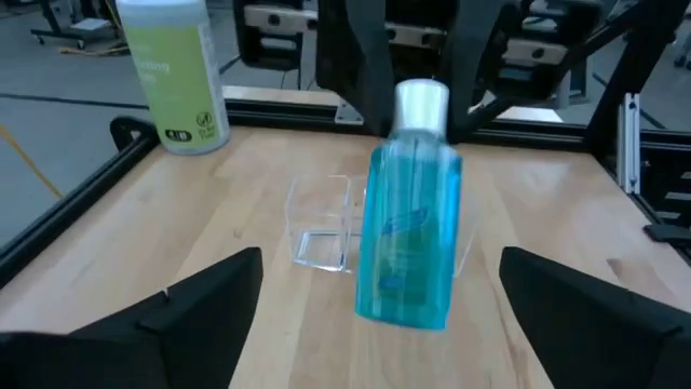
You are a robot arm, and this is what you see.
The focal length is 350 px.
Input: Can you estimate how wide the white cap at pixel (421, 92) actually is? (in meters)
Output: 0.019 m
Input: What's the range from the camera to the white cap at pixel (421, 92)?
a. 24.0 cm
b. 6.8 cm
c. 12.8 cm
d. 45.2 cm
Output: c
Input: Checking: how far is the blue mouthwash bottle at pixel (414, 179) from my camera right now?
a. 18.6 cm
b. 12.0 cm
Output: b
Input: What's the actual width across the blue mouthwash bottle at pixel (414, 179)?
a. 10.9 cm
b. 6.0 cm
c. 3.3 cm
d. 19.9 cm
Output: c
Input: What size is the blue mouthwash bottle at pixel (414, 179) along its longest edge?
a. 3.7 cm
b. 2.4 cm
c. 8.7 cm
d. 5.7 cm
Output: c
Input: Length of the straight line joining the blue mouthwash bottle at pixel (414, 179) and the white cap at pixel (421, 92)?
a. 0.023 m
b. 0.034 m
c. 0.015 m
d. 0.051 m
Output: b
